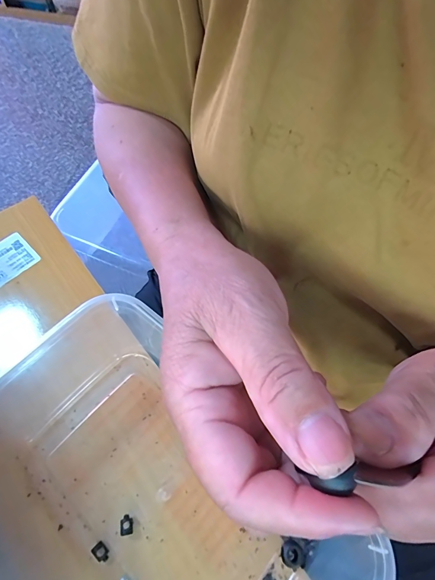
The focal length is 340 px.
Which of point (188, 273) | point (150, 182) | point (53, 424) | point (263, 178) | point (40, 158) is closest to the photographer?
point (188, 273)

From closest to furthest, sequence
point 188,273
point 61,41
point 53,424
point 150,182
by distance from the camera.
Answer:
point 188,273 → point 150,182 → point 53,424 → point 61,41

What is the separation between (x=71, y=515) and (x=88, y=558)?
0.101 feet

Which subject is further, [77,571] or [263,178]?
[77,571]

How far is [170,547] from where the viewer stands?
24.7 centimetres

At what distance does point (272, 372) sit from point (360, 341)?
0.147 m

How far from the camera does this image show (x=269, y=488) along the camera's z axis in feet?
0.337

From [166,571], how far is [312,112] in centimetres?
30.3

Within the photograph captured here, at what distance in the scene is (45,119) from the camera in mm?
1190

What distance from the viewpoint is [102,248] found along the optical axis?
0.669 metres

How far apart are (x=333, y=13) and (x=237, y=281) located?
0.119 metres

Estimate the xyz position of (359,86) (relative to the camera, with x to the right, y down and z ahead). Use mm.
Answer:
(64, -92, 155)

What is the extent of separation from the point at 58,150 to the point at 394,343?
1.204m

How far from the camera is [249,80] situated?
6.51 inches

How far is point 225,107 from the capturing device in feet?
0.587

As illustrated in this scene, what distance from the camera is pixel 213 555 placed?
0.246m

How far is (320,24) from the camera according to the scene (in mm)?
146

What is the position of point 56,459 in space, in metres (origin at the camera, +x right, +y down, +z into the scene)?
(-0.127, 0.134, 0.272)

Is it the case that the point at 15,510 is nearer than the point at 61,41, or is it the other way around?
the point at 15,510

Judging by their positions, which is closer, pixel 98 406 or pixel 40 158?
pixel 98 406

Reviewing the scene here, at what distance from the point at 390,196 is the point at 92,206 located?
2.120ft

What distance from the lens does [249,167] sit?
185 millimetres

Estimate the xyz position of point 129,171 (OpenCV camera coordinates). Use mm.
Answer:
(-59, -80, 232)
